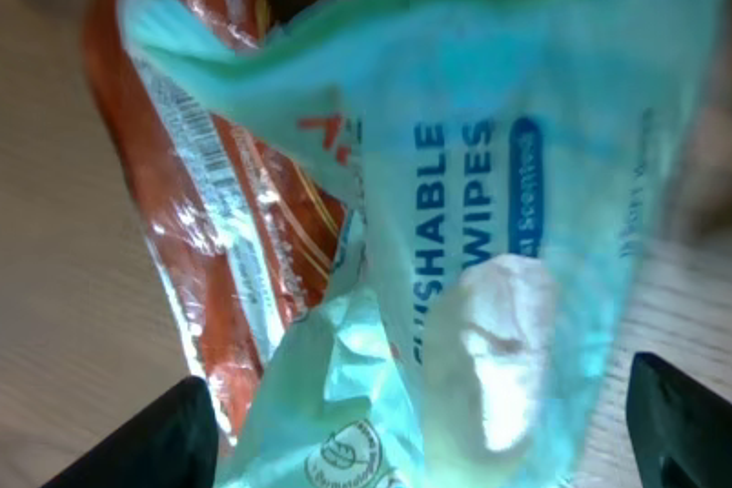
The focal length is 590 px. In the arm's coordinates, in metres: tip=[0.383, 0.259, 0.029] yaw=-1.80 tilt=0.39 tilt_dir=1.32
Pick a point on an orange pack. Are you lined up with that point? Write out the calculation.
Orange pack: pixel (241, 223)
Going straight down, the gripper lands at: (408, 407)
Gap right in the picture ~ -0.039 m
Gap up in the picture ~ 0.020 m
Picture right, in the arm's axes = (cos(yaw), sin(yaw)) = (cos(-1.80), sin(-1.80)) = (-0.227, -0.974)
Picture up, in the arm's axes = (-sin(yaw), cos(yaw)) = (0.974, -0.227)
Move = gap right * picture right + gap up * picture up = -0.039 * (-0.227, -0.974) + 0.020 * (0.974, -0.227) = (0.028, 0.033) m
New position = tip + move = (0.383, 0.259) + (0.028, 0.033) = (0.411, 0.292) m
Distance to move = sqrt(0.028**2 + 0.033**2) = 0.043 m
Lined up (within 0.02 m)? 0.043 >= 0.02, so no
